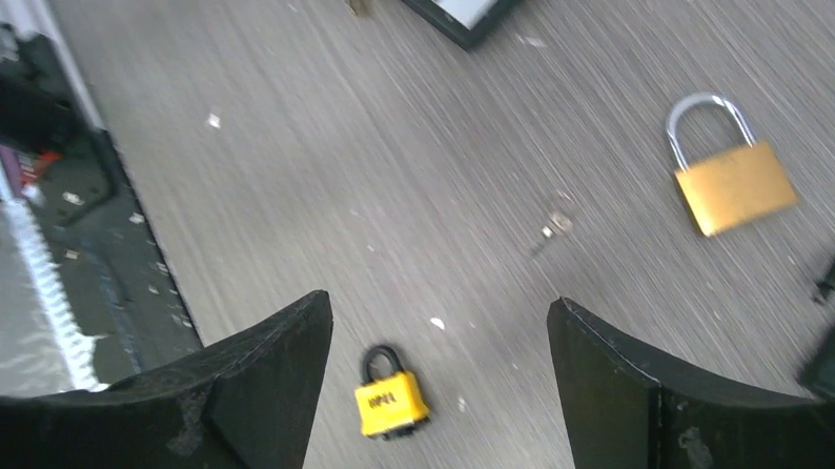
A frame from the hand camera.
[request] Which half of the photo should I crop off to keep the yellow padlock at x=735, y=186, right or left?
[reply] left
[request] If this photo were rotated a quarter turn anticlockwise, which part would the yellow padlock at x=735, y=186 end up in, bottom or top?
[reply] top
